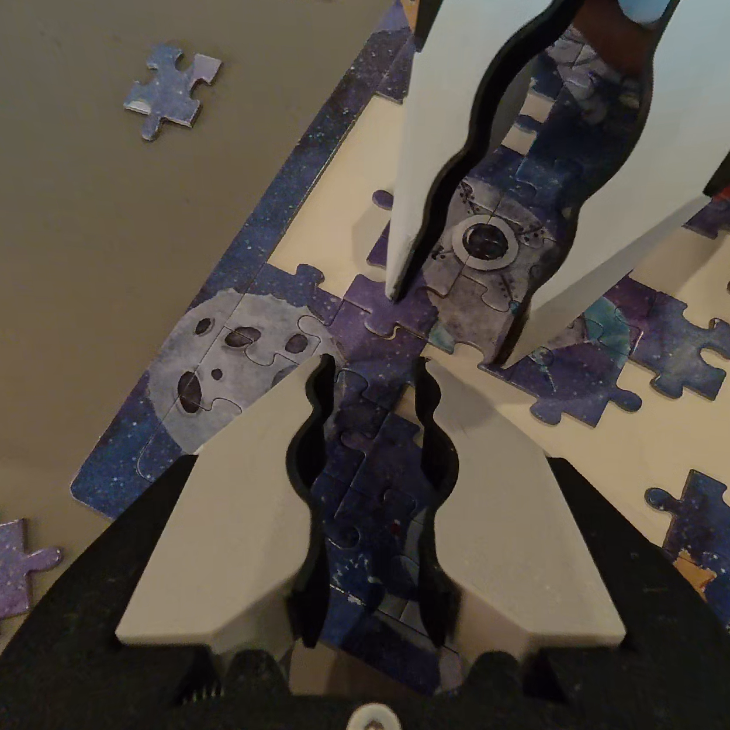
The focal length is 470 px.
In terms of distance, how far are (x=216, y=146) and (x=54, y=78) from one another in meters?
0.071

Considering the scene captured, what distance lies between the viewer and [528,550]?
72 millimetres

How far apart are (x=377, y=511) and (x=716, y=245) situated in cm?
15.1

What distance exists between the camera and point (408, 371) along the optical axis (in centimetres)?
15.5

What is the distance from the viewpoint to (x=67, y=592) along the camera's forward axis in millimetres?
67

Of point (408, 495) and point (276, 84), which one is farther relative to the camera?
point (276, 84)

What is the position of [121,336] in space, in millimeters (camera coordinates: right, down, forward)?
(-80, -8, 162)

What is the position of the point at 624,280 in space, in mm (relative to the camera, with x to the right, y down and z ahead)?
(91, -28, 164)

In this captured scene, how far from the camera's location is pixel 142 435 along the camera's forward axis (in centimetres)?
15.1

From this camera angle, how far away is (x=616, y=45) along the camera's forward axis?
0.487 ft

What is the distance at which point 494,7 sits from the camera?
11.7 centimetres

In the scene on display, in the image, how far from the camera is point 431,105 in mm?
128

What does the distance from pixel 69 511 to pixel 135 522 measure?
0.085 meters

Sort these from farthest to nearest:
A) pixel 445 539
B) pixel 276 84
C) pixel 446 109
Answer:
pixel 276 84, pixel 446 109, pixel 445 539

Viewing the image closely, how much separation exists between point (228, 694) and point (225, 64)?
214mm

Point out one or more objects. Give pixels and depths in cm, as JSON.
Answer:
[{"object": "space-themed jigsaw puzzle", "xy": [234, 356], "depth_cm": 15.9}, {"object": "board", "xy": [306, 215], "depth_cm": 17.5}]

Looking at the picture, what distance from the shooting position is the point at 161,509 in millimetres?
82
